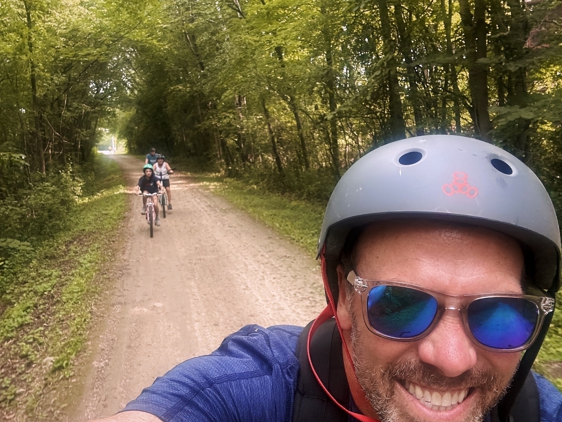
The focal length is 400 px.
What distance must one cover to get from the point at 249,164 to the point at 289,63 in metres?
8.96

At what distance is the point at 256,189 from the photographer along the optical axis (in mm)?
17348

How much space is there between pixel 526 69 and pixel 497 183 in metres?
6.34

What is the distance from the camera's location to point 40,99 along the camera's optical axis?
1711 cm

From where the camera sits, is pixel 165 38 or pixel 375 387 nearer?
pixel 375 387

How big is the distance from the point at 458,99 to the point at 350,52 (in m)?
2.81

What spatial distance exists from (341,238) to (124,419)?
982 millimetres

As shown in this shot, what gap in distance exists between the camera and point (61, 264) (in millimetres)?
8076

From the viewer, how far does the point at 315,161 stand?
14801 millimetres

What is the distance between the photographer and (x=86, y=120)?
1087 inches

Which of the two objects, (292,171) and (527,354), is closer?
(527,354)

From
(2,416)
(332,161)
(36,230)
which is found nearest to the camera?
(2,416)

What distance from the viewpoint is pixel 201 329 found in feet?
16.9

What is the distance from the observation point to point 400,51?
313 inches

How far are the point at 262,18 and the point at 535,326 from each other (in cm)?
1193

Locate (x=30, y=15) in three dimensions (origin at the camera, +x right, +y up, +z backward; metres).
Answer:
(-7.45, 5.80, -11.97)

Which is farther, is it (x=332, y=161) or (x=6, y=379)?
(x=332, y=161)

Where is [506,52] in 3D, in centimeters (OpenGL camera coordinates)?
(347, 242, -626)

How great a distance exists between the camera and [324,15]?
9171 mm

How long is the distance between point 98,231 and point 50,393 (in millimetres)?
7214

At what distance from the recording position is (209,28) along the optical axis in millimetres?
16719

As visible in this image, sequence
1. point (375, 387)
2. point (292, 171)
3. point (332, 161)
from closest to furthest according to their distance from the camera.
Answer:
point (375, 387) → point (332, 161) → point (292, 171)

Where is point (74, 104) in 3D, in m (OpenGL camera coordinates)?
(-10.74, 5.53, -20.85)
